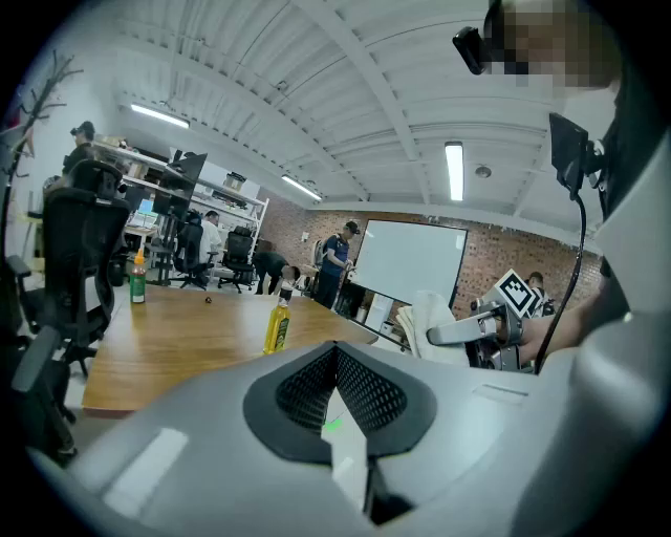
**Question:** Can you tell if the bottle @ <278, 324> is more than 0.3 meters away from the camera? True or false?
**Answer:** true

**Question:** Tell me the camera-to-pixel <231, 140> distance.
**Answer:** ~2.42 meters

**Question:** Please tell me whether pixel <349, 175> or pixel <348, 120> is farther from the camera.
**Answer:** pixel <349, 175>

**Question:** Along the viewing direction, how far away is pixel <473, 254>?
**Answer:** ~2.34 meters

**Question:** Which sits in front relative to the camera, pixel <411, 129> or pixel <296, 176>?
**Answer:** pixel <411, 129>

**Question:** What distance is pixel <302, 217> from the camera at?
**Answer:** ~5.33 meters

